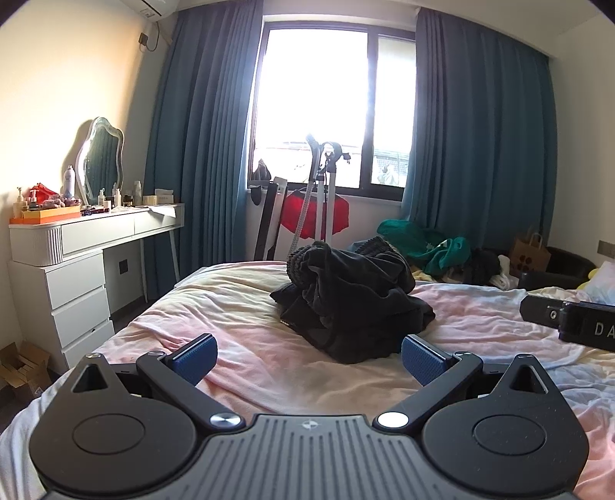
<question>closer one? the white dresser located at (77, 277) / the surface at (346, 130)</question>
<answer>The white dresser located at (77, 277)</answer>
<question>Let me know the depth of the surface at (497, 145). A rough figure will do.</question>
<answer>About 1.6 metres</answer>
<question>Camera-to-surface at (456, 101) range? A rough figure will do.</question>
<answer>About 1.5 metres</answer>
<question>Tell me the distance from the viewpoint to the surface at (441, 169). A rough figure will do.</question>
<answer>About 1.7 metres</answer>
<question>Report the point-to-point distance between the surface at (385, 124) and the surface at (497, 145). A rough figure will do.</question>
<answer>About 0.9 metres</answer>
